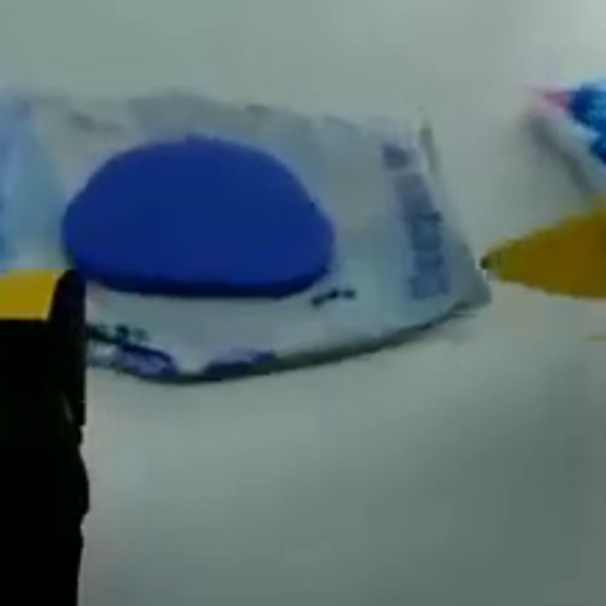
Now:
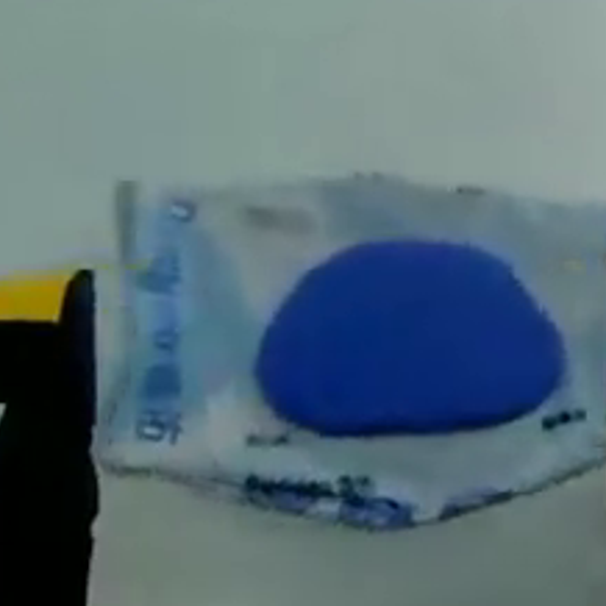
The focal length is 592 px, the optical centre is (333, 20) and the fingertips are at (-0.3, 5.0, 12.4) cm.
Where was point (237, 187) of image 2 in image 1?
[68, 98]
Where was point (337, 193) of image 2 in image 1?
[144, 106]
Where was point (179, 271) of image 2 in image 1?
[9, 151]
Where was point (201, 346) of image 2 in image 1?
[20, 209]
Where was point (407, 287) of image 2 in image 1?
[194, 177]
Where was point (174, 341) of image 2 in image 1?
out of view
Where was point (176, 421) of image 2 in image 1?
out of view
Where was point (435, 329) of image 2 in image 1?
[213, 208]
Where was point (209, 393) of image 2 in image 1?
[20, 247]
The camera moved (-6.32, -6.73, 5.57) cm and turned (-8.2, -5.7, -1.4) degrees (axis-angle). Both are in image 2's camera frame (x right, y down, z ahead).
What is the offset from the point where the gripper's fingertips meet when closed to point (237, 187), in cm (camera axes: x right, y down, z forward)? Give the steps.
Same point in image 1: (68, 98)
Lens distortion: large, but it mostly cancels out here
Corrected for the turn = (68, 98) rotated by (8.2, 5.7, 1.4) degrees = (137, 6)
Parallax in y = 6 - 187 = -181 px
Pixels from centre = 6 - 20 = -14 px
Depth = (focal length * move down - pixels from centre * move ahead) / parallax = (592 * (-6.73) - (-14) * 5.57) / (-181) = (-3984.16 - (-77.98)) / (-181) = -3906.18 / (-181) = 21.6 cm
Right of the camera ~ -3.6 cm
Down from the camera ~ 6.3 cm
From the fingertips = (right, down, depth) - fingertips = (-3.6, 6.3, 21.6) - (-0.3, 5.0, 12.4) = (-3.3, 1.3, 9.2) cm
If I closed now, would that point be between the fingertips? no
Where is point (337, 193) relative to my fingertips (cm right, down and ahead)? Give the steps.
Same point in image 1: (144, 106)
Lens distortion: small
Corrected for the turn = (144, 106) rotated by (8.2, 5.7, 1.4) degrees = (208, 16)
Parallax in y = 16 - 193 = -177 px
Pixels from centre = 16 - 20 = -4 px
Depth = (focal length * move down - pixels from centre * move ahead) / parallax = (592 * (-6.73) - (-4) * 5.57) / (-177) = (-3984.16 - (-22.28)) / (-177) = -3961.88 / (-177) = 22.4 cm
Right of the camera ~ 0.2 cm
Down from the camera ~ 6.7 cm
From the fingertips = (right, down, depth) - fingertips = (0.2, 6.7, 22.4) - (-0.3, 5.0, 12.4) = (0.5, 1.7, 10.0) cm
If I closed now, would that point be between the fingertips? no
